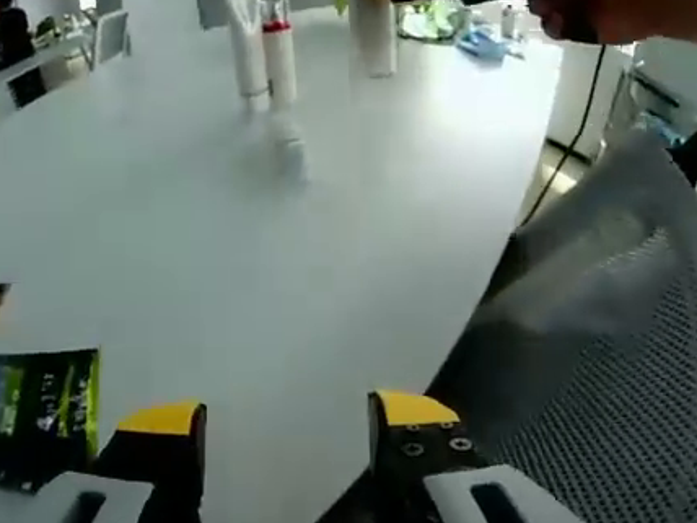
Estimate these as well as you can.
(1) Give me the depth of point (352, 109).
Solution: about 469mm
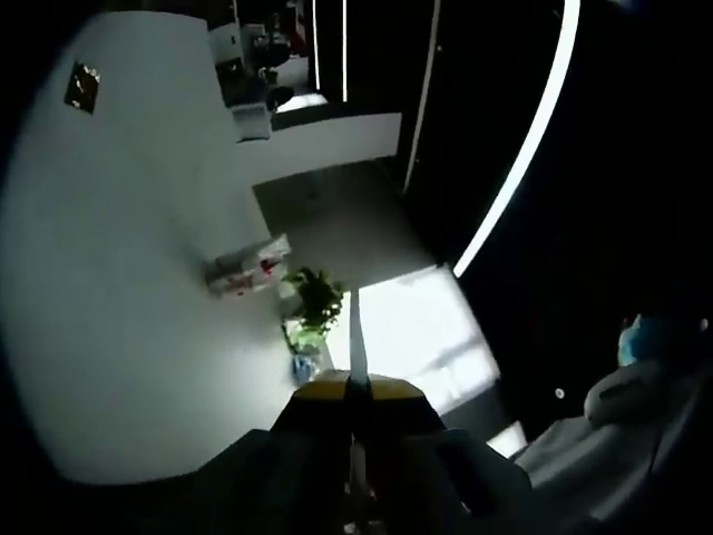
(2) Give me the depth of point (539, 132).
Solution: about 1054mm
